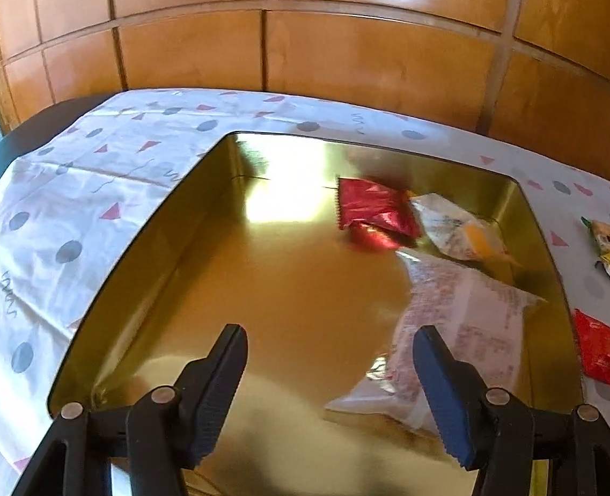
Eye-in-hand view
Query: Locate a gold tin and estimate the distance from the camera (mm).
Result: (160,244), 226 millimetres
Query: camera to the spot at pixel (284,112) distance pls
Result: around 442 millimetres
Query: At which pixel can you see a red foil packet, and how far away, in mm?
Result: (375,212), 261 millimetres
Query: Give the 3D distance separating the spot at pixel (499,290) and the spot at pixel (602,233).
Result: around 270 millimetres
